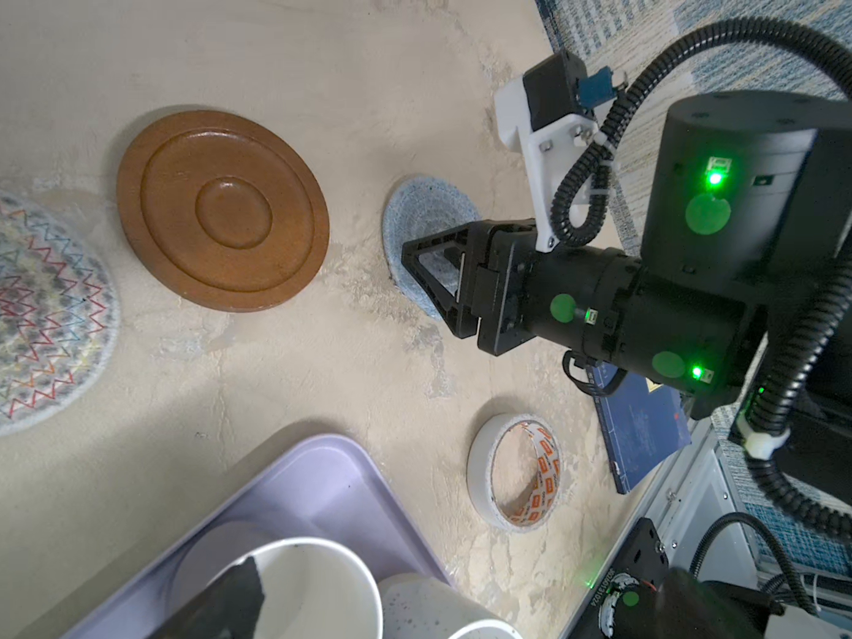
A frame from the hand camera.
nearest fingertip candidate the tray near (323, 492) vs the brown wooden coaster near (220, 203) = The tray
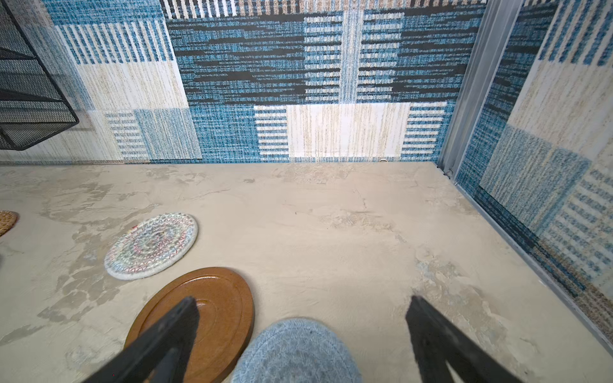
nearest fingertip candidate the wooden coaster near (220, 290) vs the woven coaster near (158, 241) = The wooden coaster
